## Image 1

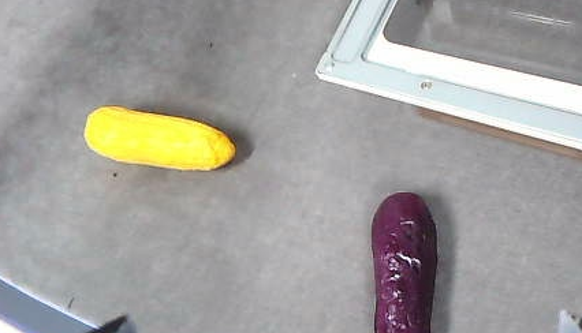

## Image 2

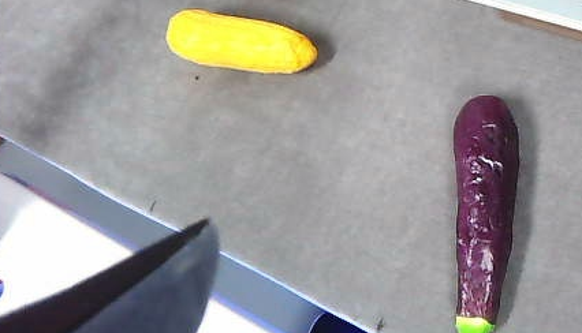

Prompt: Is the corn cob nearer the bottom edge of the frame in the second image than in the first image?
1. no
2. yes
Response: 1

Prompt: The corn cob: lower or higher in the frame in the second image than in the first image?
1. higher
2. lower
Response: 1

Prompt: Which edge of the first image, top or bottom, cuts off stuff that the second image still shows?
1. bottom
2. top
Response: 1

